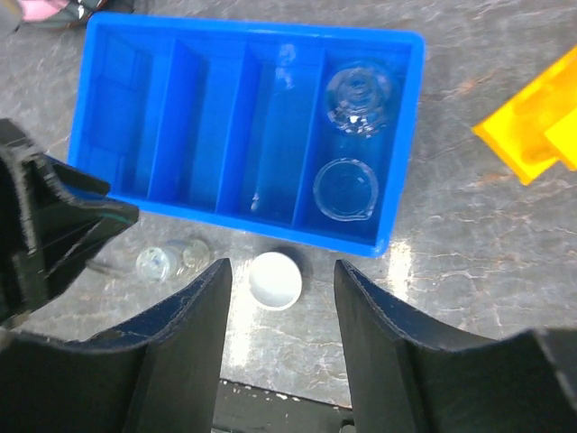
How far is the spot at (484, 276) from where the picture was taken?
36.6 cm
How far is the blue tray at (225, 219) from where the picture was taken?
33.7 cm
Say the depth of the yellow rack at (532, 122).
34.1 cm
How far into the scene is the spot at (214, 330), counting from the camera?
10.9 cm
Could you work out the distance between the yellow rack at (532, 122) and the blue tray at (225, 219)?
31.3 cm
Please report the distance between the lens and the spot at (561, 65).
33.8 cm
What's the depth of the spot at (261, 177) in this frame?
41.5 cm
